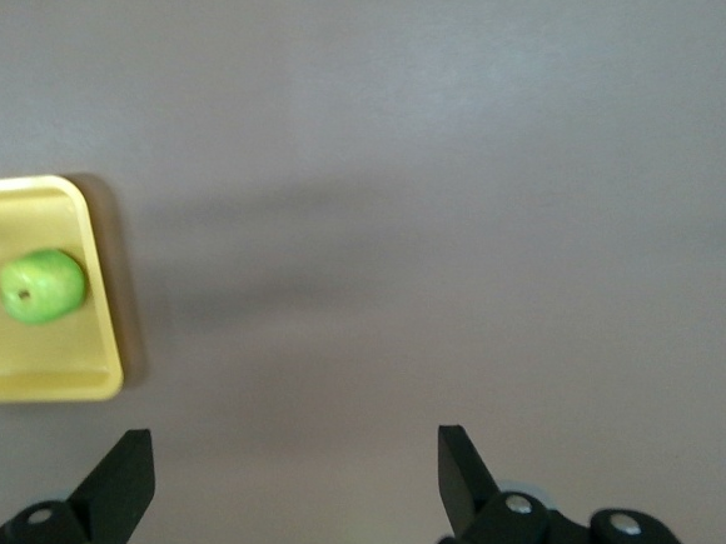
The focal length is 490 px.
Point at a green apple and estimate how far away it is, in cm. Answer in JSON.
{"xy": [43, 285], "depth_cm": 49.3}
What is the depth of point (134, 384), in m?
0.592
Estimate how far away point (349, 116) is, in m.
0.483
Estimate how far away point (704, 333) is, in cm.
49.9
